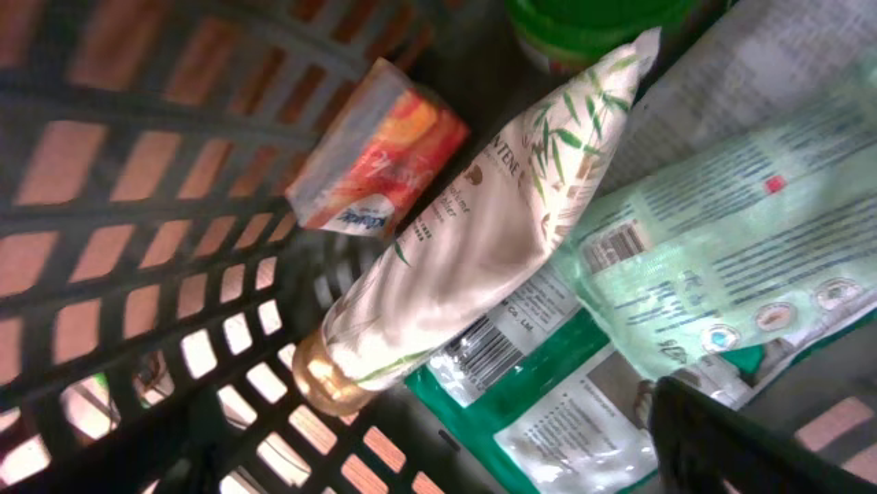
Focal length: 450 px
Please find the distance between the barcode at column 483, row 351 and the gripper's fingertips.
Approx. 13.2 cm
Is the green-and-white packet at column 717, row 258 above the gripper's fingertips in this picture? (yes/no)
Yes
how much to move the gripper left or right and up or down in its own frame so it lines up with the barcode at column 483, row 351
2.3 cm to the right; 7.3 cm down
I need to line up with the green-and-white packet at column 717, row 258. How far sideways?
10.1 cm to the right
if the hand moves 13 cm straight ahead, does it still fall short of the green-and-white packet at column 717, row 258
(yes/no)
No
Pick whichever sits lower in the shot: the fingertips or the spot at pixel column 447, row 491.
The spot at pixel column 447, row 491
